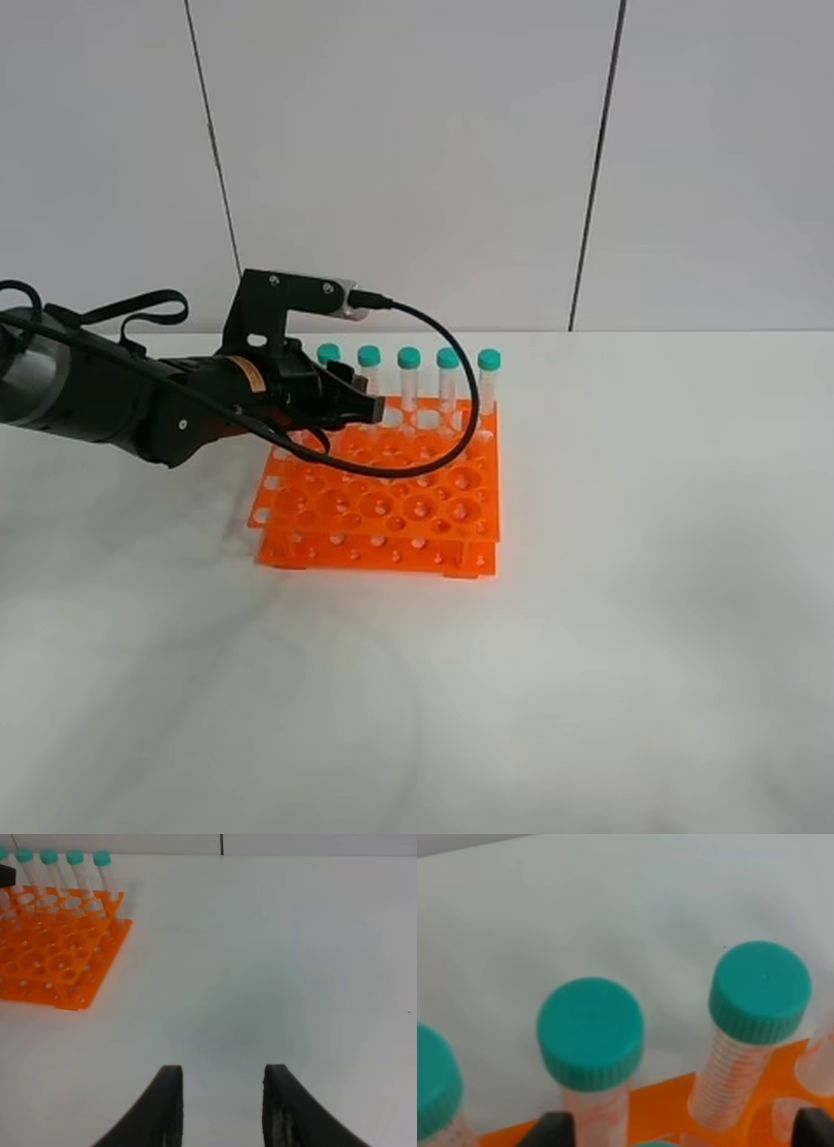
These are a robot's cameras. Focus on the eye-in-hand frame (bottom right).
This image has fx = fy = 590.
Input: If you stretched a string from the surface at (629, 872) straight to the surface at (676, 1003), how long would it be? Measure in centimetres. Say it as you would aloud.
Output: Nine centimetres
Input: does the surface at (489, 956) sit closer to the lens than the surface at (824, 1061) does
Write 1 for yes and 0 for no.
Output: 0
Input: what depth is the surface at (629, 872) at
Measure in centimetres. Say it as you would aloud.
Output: Thirty-one centimetres
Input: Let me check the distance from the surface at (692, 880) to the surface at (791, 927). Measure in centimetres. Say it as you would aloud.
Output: Six centimetres
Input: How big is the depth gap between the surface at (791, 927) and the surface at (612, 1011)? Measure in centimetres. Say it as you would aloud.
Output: Eighteen centimetres
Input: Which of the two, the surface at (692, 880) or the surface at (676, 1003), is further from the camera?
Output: The surface at (692, 880)
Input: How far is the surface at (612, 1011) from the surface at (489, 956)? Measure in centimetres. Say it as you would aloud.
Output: Seventeen centimetres
